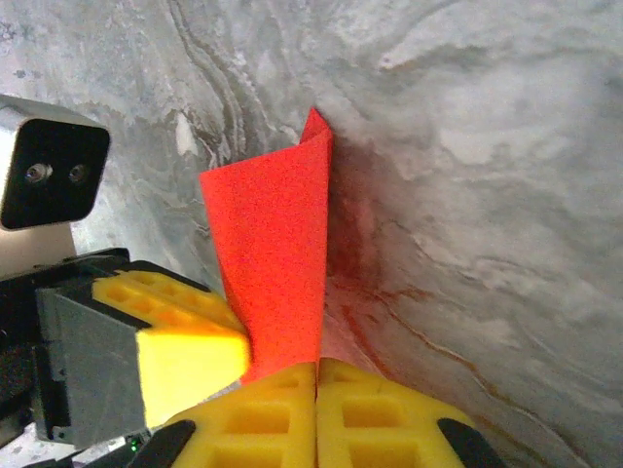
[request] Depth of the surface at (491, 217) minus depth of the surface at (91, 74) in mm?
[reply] -200
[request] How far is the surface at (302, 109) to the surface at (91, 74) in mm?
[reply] 242
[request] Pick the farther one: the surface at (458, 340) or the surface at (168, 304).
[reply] surface at (168, 304)
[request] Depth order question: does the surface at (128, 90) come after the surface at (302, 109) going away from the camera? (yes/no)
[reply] Yes
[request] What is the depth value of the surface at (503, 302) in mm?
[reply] 67
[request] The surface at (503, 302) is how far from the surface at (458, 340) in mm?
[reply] 14
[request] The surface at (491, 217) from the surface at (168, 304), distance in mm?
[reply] 118
